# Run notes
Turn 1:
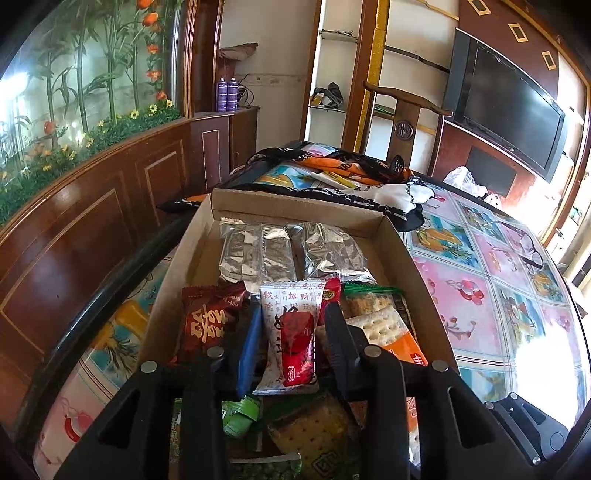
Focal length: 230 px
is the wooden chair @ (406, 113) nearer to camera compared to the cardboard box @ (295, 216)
no
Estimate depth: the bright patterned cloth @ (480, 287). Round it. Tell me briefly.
23 cm.
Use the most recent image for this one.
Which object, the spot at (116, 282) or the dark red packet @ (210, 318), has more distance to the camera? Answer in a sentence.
The more distant is the spot at (116, 282).
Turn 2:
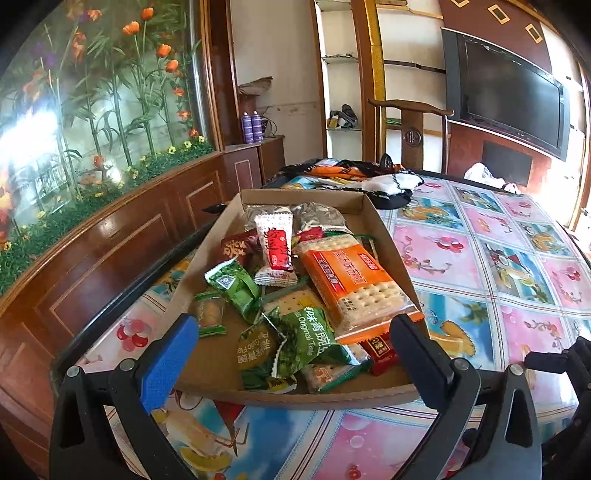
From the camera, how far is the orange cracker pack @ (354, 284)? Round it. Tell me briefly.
17 cm or so.
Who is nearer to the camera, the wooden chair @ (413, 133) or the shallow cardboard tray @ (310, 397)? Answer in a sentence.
The shallow cardboard tray sits closer.
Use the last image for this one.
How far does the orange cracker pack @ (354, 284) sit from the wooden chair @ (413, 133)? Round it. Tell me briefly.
About 111 cm, straight-line.
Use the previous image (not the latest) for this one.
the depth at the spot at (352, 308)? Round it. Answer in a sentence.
The camera is 17 cm from the spot at (352, 308).
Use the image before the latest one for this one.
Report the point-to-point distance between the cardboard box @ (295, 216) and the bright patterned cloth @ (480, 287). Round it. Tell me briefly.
roughly 27 cm
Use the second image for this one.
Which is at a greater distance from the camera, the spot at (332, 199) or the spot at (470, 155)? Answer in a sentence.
It would be the spot at (470, 155).
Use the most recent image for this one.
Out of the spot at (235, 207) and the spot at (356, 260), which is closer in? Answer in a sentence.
That's the spot at (356, 260).
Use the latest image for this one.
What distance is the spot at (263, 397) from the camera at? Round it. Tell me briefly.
Close to 11 cm.
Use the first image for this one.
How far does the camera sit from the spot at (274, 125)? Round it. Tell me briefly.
Close to 145 cm.
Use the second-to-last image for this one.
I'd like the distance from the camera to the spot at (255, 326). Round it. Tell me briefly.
About 10 cm.
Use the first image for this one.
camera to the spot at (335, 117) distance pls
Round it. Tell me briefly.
Depth: 125 cm.
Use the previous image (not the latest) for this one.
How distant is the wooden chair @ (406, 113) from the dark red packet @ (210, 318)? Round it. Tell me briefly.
About 112 cm.
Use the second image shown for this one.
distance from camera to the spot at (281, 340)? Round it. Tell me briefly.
Looks like 14 cm.
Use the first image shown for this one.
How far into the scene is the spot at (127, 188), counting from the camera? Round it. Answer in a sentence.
I'd say 74 cm.
